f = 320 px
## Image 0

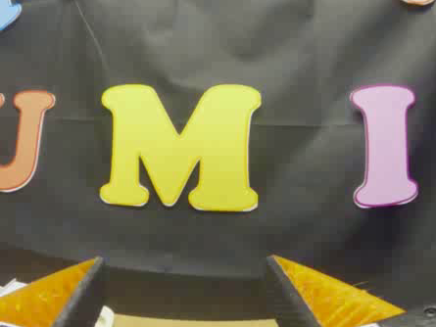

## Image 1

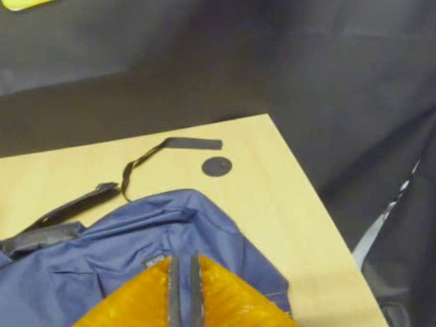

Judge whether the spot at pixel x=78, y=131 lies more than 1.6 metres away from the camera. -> no
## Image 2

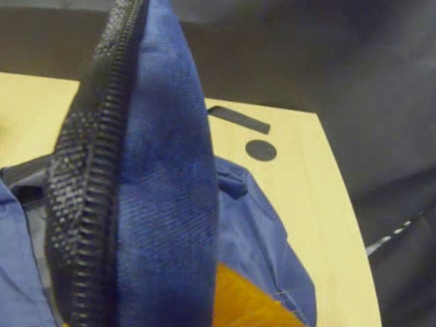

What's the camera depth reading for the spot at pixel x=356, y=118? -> 0.651 metres
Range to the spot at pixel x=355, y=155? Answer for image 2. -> 0.713 metres
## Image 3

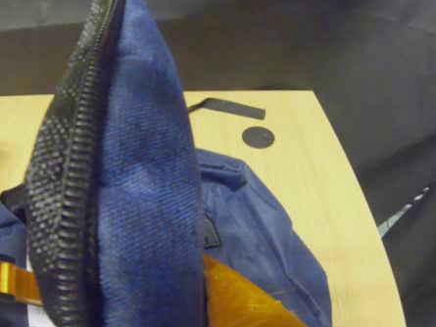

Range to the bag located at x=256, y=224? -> 0.375 metres
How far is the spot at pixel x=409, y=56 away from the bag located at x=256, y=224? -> 0.506 metres
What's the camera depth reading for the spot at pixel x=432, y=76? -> 0.567 metres
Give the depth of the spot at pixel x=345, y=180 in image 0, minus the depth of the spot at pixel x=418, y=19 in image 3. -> 0.204 metres
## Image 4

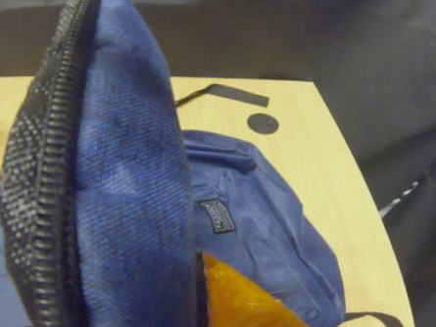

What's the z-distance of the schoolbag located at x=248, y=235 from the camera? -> 0.360 metres
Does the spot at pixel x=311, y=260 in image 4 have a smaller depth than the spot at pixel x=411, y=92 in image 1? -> yes
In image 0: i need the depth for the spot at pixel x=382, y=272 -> 0.689 metres
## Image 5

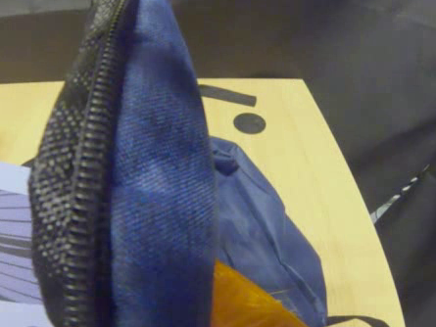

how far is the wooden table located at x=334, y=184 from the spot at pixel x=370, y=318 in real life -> 0.236 metres
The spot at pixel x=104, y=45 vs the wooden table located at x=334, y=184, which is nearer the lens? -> the spot at pixel x=104, y=45
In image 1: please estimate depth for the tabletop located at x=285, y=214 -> 0.496 metres
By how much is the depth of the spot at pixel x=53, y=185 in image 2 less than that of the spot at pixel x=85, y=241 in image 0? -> 0.652 metres
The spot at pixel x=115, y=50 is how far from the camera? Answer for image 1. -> 0.543 metres
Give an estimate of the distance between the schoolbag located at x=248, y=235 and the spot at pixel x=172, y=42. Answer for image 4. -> 0.427 metres
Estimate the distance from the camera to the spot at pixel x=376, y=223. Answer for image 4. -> 0.431 metres
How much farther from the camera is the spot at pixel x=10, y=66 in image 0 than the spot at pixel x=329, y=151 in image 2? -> 0.134 metres
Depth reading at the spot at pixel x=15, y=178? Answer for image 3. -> 0.472 metres
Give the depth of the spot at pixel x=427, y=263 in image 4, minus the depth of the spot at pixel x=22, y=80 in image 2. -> 0.093 metres
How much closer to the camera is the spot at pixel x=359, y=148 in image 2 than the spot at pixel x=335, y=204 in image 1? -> 0.178 metres
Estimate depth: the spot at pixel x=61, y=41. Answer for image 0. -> 0.729 metres
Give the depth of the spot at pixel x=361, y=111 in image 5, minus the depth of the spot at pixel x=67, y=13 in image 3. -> 0.191 metres
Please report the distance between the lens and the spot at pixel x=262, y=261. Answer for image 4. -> 0.335 metres
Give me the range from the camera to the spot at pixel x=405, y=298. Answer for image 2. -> 0.704 metres
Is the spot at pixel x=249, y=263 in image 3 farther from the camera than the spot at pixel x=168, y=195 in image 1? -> no
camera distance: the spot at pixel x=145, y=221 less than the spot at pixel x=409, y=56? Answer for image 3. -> yes
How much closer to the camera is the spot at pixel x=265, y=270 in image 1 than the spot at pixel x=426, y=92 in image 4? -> 0.256 metres
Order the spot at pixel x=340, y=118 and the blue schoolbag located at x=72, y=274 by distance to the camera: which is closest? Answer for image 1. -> the blue schoolbag located at x=72, y=274
